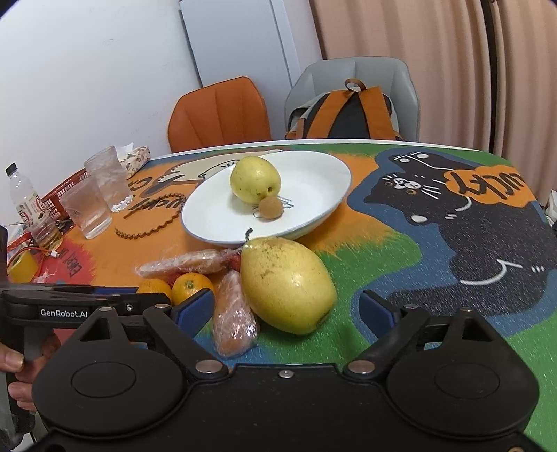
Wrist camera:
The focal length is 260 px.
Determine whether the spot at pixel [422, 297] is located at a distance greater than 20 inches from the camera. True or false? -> false
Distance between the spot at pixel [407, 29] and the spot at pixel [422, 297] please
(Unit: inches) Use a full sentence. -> Between the spot at pixel [407, 29] and the spot at pixel [422, 297], the distance is 57.2 inches.
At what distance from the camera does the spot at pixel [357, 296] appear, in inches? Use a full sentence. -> The spot at pixel [357, 296] appears at a camera distance of 8.0 inches.
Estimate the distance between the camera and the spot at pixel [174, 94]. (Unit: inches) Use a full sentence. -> From the viewpoint of this photo, the spot at pixel [174, 94] is 41.4 inches away.
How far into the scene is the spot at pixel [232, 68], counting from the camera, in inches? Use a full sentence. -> In camera coordinates, the spot at pixel [232, 68] has a depth of 41.2 inches.
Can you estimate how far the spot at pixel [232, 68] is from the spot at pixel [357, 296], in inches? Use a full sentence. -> From the spot at pixel [357, 296] to the spot at pixel [232, 68] it is 48.0 inches.
